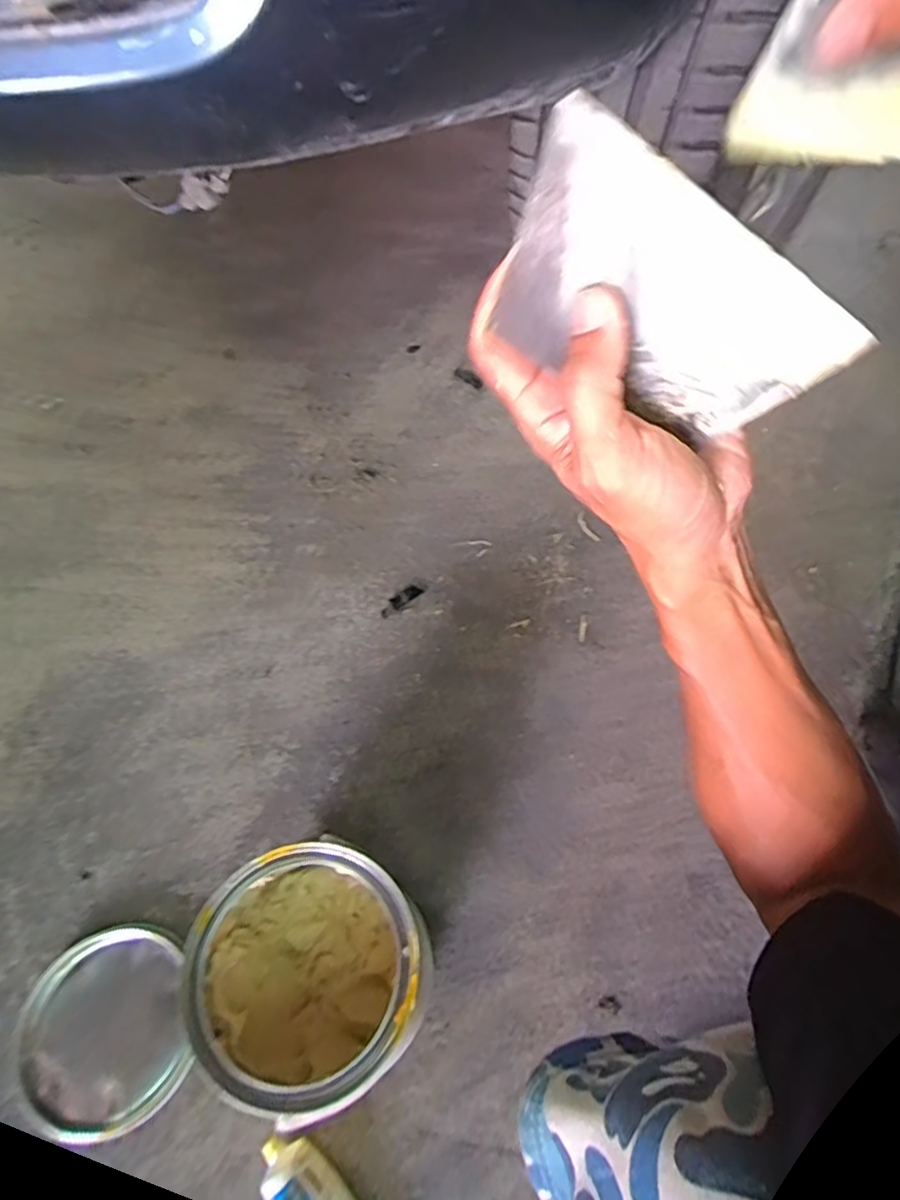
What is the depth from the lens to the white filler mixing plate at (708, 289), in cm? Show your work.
Edge pixels: (552, 106), (856, 361)
Physical size across the view ~ 14.7 cm
Size in pixels = sqrt((856 - 552)**2 + (361 - 106)**2) = 397 px
Focal length ~ 640 px
Distance = focal length * physical size / size in pixels = 640 * 14.7 / 397 = 23.7 cm
